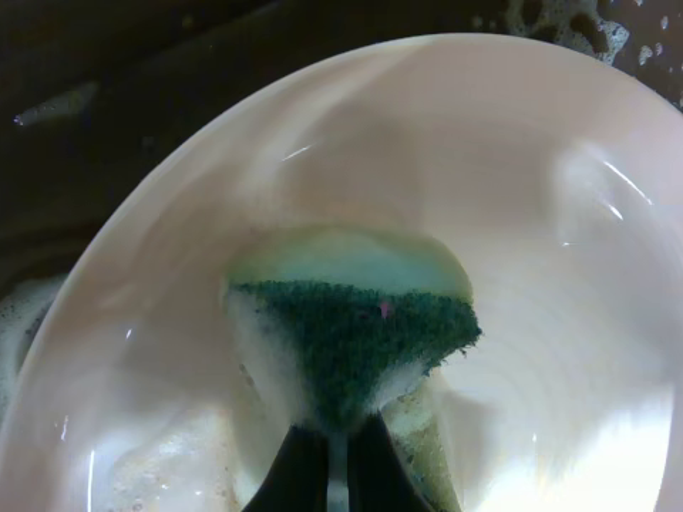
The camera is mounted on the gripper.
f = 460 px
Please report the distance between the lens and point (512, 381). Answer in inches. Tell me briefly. Looks like 4.8 in.
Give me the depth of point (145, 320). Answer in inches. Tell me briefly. Around 3.7 in.
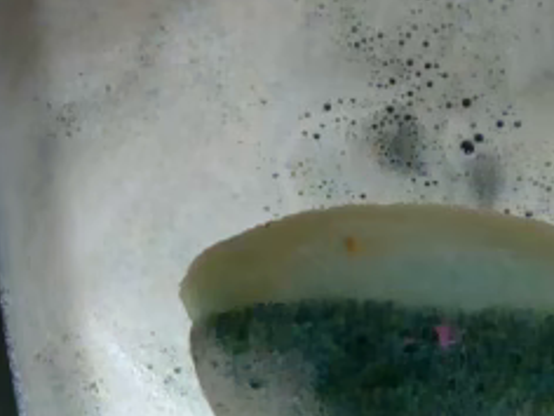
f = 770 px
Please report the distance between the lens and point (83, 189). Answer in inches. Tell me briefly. Looks like 8.7 in.
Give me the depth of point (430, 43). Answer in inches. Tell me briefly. Around 7.8 in.
